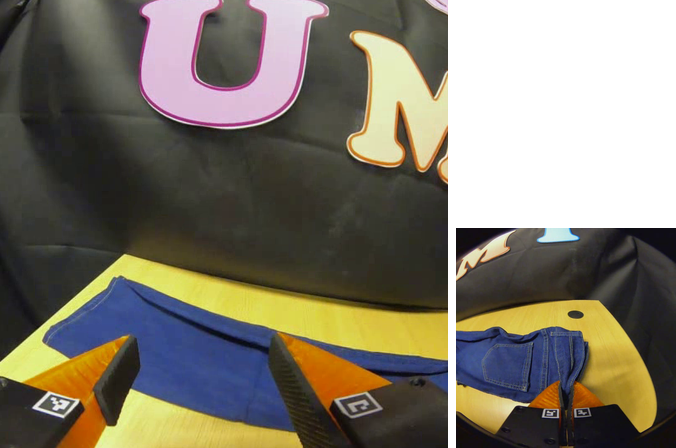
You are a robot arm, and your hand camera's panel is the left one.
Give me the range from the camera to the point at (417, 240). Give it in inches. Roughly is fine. Close to 16 inches.
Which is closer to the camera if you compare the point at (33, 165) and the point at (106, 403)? The point at (106, 403) sits closer.
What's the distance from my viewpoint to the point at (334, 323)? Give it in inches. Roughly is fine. 18 inches from the camera.
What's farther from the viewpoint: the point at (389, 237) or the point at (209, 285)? That would be the point at (209, 285).
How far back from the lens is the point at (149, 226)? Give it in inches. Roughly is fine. It's roughly 21 inches from the lens.
